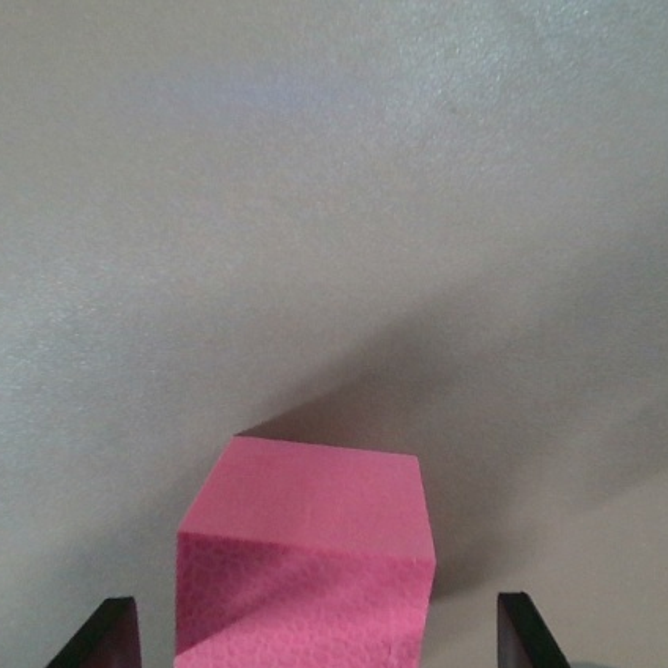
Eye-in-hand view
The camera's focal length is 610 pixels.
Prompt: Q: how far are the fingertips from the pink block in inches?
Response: Approximately 1.3 inches.

